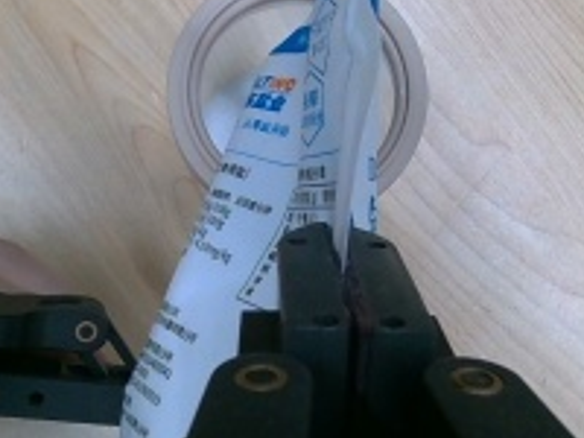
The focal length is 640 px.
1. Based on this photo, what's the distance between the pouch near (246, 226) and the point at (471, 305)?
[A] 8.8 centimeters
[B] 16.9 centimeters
[B]
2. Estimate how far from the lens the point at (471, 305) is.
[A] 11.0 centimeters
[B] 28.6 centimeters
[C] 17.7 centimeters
[B]
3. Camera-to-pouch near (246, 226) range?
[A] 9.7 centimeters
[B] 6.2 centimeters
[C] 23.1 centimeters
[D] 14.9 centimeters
[D]
